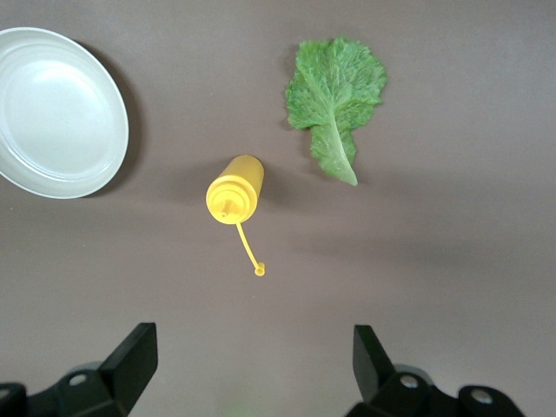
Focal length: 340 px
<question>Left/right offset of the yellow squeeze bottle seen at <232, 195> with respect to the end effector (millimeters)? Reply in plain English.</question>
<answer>The lateral shift required before the jaws line up with the yellow squeeze bottle seen at <232, 195> is 31 mm left.</answer>
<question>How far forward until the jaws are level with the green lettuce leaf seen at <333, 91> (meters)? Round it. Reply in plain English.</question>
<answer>In the pointing direction, the distance still to close between the jaws and the green lettuce leaf seen at <333, 91> is 0.25 m.</answer>
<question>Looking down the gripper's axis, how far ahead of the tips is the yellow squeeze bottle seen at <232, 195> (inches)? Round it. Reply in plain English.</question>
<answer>The along-axis distance from the fingertips to the yellow squeeze bottle seen at <232, 195> works out to 6 in.</answer>
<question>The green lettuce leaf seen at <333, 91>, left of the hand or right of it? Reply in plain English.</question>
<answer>In this image, the green lettuce leaf seen at <333, 91> sits on the gripper's right.</answer>
